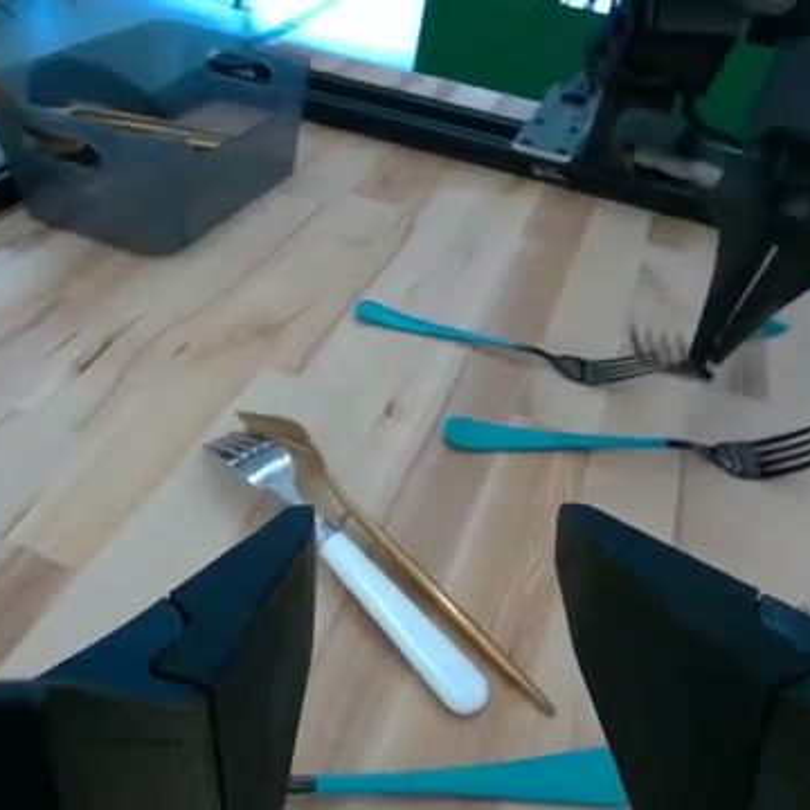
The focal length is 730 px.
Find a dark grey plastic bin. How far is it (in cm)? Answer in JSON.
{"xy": [136, 190], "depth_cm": 42.9}
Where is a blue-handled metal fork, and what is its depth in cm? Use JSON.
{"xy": [592, 372], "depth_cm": 41.3}
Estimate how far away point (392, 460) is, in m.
0.347
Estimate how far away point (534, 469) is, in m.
0.352
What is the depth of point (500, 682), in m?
0.268
